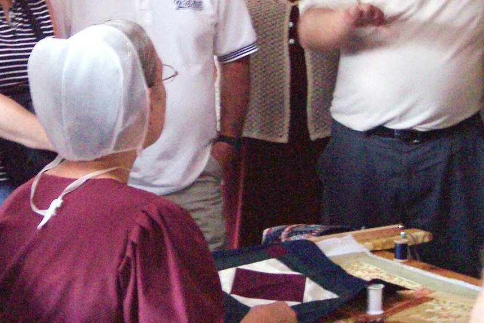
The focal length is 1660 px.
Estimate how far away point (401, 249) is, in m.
3.581
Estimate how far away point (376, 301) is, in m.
3.318
